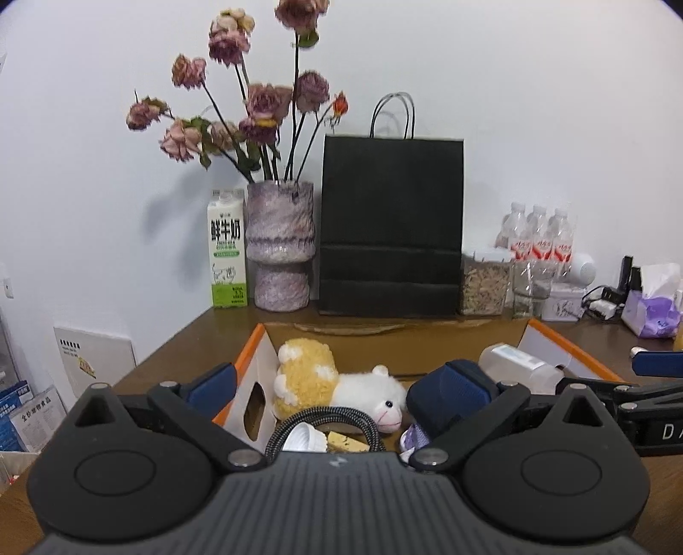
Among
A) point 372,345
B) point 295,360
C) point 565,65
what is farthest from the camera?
point 565,65

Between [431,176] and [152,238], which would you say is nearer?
[431,176]

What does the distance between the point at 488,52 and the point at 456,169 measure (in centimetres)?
36.6

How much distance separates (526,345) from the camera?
1.133 feet

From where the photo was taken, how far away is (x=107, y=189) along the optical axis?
0.683 m

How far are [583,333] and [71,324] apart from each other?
56.13 inches

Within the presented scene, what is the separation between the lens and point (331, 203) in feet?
1.812

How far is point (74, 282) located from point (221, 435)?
107.7 centimetres

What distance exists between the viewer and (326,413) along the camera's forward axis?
24.1cm

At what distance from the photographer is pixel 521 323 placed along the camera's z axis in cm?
35.4

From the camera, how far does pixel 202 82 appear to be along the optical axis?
0.446 meters

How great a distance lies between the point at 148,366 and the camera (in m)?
0.371

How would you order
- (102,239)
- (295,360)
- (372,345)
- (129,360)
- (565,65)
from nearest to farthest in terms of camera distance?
(295,360) < (372,345) < (565,65) < (102,239) < (129,360)

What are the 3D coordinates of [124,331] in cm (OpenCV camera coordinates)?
(-63.7, 13.5, 78.3)

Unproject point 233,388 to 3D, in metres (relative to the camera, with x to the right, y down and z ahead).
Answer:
(-0.050, 0.048, 0.139)

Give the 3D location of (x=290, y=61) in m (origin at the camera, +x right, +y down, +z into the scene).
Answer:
(-0.107, -0.499, 0.579)

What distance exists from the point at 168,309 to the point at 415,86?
2.629ft

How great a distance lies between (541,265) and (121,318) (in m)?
1.093

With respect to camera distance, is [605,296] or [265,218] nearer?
[265,218]

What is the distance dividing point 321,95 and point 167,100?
465 mm

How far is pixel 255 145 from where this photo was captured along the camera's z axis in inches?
20.99

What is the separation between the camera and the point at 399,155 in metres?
0.524
